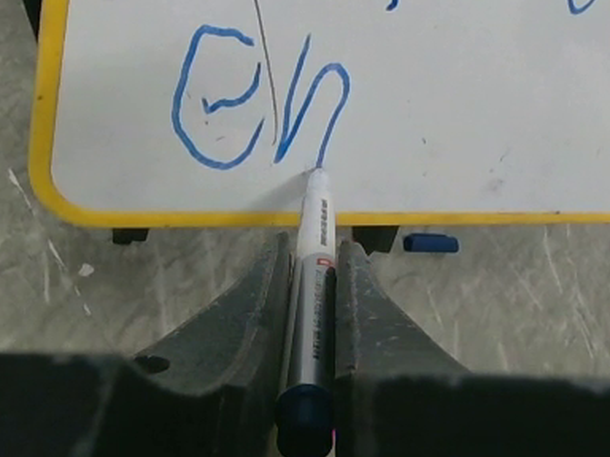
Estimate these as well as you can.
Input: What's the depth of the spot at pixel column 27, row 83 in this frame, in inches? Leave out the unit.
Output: 12.9
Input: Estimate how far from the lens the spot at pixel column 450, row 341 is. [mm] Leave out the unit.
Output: 410
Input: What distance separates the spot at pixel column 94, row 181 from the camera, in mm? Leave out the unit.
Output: 186
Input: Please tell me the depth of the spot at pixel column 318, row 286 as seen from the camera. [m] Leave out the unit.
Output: 0.128
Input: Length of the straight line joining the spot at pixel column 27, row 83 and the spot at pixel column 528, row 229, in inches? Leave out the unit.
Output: 14.9
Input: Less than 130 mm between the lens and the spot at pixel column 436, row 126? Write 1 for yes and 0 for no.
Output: 0
